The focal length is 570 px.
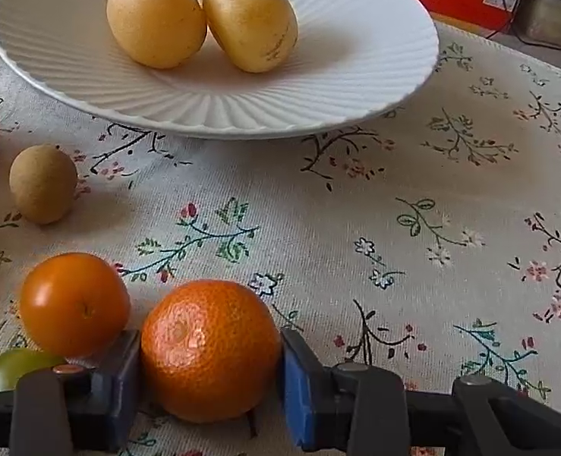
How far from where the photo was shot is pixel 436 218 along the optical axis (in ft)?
0.74

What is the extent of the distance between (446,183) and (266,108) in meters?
0.09

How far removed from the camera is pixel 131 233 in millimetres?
193

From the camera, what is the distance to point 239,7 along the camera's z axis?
23.5 centimetres

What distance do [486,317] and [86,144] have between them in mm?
172

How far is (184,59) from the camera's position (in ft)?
0.81

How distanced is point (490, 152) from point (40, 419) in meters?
0.24

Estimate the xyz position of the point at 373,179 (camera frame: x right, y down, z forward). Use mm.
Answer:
(39, -20, 233)

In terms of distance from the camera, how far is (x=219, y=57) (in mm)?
268

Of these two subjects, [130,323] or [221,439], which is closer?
[221,439]

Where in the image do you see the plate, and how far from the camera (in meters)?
[366, 56], 0.253 meters

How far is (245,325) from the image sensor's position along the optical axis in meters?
0.13

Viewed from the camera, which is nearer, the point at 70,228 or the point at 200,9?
the point at 70,228

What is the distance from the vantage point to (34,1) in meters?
0.23

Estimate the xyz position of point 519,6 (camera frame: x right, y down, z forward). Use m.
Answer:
(0.535, -0.473, 1.090)

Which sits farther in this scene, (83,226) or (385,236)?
(385,236)

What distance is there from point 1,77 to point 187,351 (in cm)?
18.7

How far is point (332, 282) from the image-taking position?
0.624 ft
